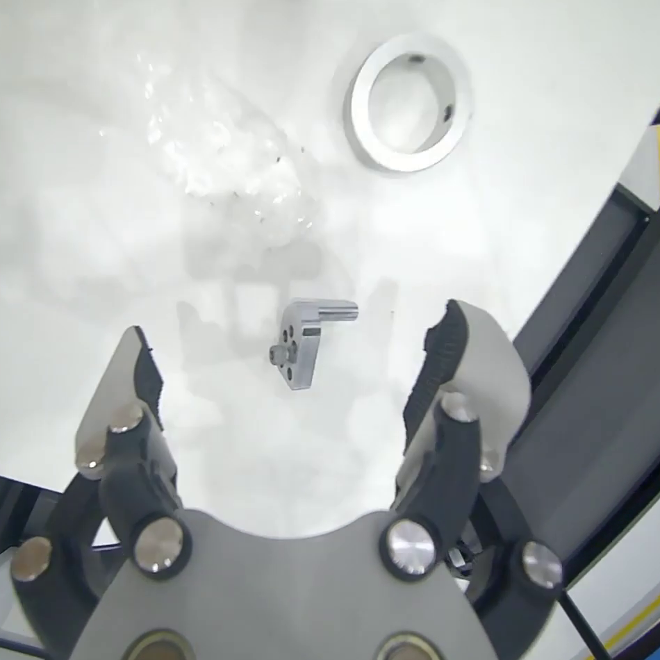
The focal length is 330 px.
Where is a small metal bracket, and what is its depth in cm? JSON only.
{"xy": [294, 352], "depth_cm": 15.8}
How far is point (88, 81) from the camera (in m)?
0.128
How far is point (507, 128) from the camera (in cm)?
14.4
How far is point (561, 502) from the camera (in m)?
0.521
